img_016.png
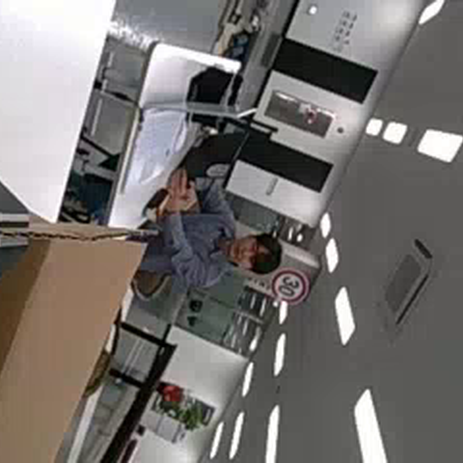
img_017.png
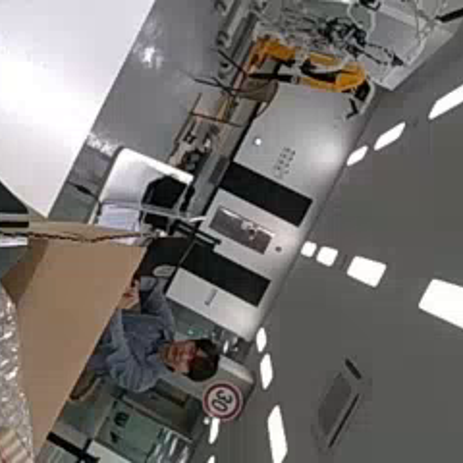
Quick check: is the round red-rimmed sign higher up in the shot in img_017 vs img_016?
No
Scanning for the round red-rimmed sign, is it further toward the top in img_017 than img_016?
No
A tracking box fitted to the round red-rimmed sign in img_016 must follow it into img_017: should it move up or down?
Down
